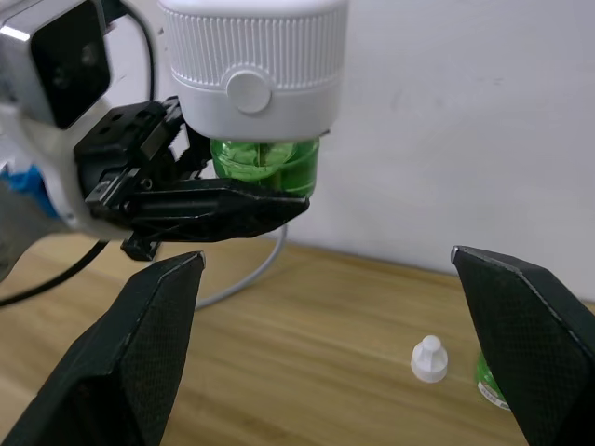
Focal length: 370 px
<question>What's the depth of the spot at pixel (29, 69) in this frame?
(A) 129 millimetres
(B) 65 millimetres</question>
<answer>A</answer>
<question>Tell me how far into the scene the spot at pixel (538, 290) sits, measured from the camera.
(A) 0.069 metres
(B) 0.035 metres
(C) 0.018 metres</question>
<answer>A</answer>
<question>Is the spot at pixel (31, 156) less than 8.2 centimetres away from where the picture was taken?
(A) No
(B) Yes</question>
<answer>A</answer>
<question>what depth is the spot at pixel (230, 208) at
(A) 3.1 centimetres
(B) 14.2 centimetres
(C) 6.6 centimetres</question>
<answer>B</answer>
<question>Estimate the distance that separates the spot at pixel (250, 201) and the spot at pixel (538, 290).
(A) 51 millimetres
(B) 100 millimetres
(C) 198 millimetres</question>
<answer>B</answer>
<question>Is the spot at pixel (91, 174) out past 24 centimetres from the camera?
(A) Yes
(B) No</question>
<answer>B</answer>
